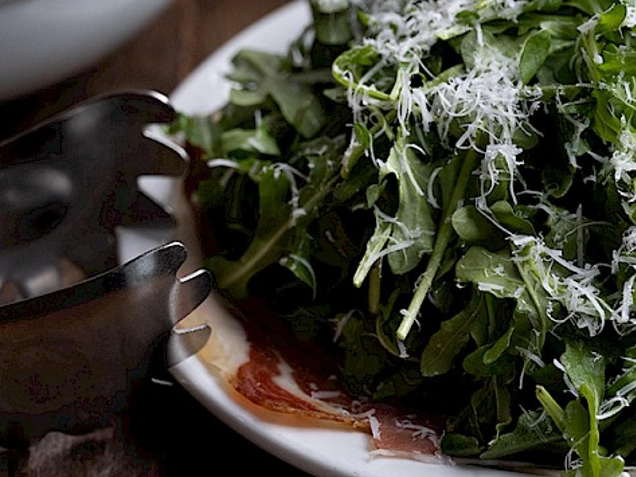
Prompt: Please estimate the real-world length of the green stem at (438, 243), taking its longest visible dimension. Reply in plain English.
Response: I'd say 5.3 centimeters.

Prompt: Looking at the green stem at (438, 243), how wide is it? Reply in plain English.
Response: Probably around 0.3 centimeters.

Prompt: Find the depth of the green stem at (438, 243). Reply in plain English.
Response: 58.3 centimeters.

